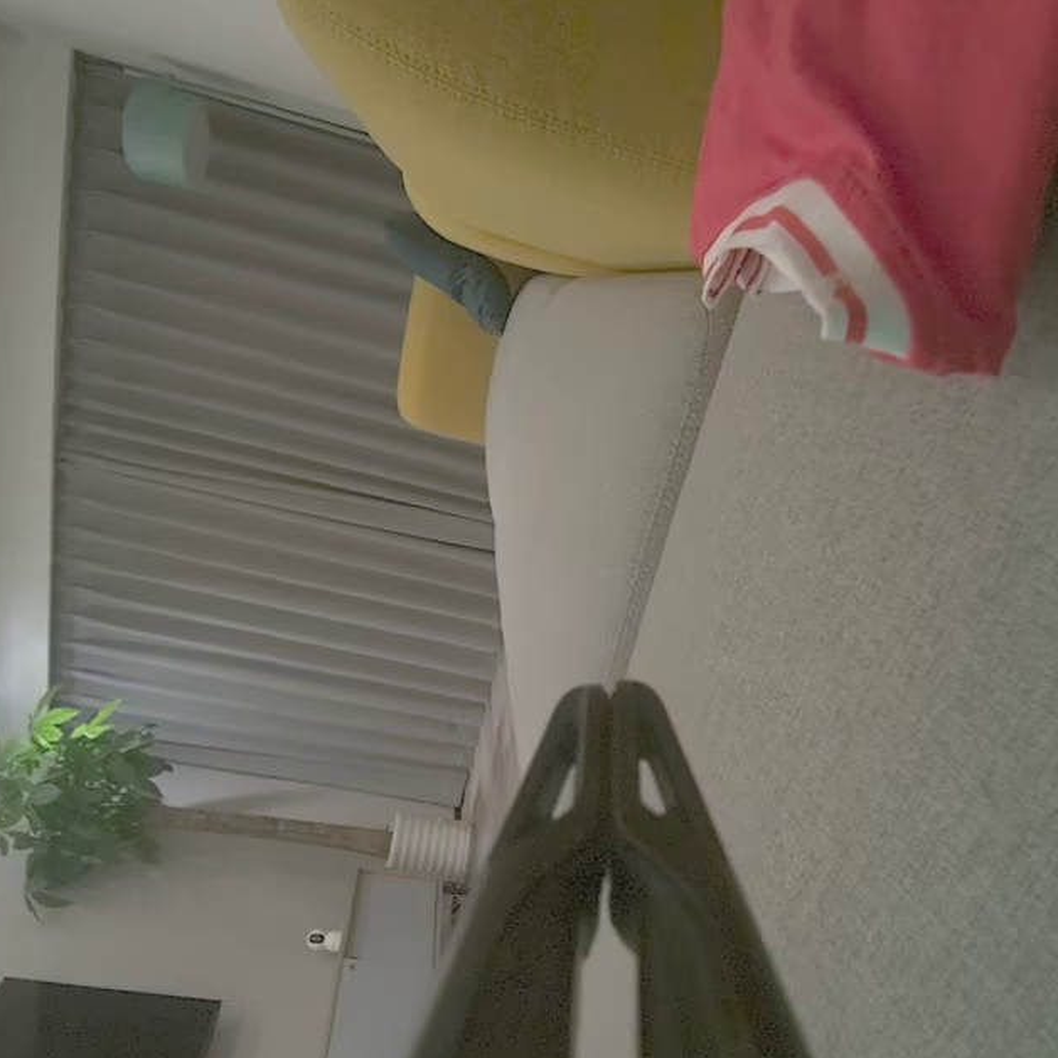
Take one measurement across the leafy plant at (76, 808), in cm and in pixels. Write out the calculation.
Actual size ≈ 69.1 cm
Opposite edges: (28, 720), (107, 863)
Apparent size = √((107 - 28)² + (863 - 720)²) = 163 px
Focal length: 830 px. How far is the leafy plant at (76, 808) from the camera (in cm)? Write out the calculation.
Distance = focal length × actual size / apparent size = 830 × 69.1 / 163 = 351.9 cm
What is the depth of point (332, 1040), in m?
2.60
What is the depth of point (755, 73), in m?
0.23
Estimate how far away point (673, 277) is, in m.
0.76
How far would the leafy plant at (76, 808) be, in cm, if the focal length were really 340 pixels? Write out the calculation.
Distance = focal length × actual size / apparent size = 340 × 69.1 / 163 = 144.1 cm
